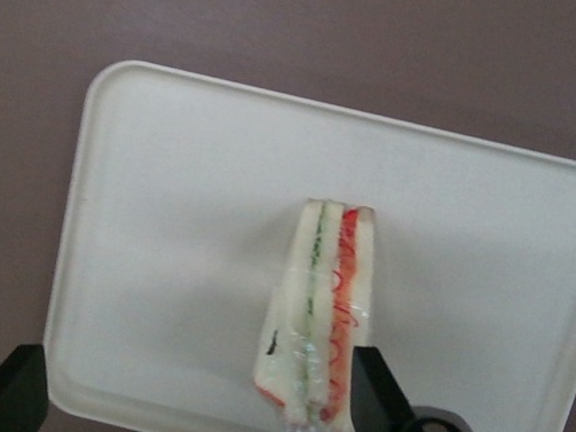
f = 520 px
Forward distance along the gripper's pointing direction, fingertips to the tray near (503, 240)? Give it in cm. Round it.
19 cm
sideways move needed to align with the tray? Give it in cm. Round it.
19 cm right
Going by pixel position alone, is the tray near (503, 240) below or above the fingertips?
above
